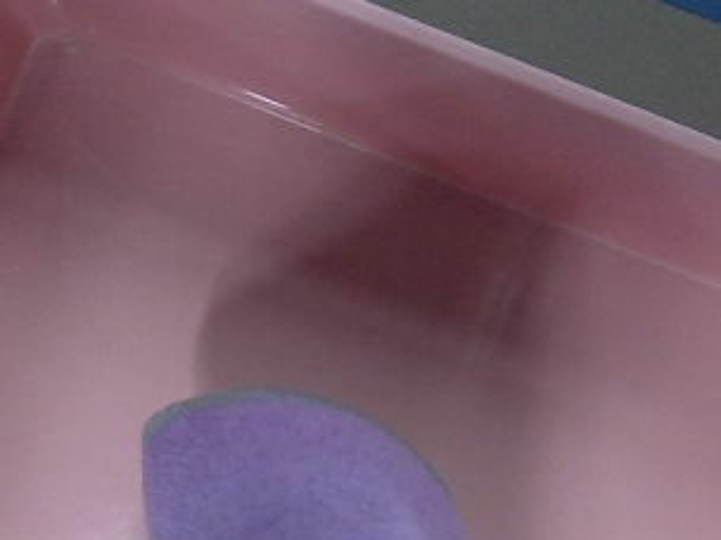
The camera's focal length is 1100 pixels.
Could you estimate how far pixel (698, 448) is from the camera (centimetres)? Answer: 32.7 cm
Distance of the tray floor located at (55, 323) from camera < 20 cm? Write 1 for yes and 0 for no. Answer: 0
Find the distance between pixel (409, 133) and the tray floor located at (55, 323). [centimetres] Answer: 11.4 cm
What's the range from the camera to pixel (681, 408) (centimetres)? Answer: 32.7 cm
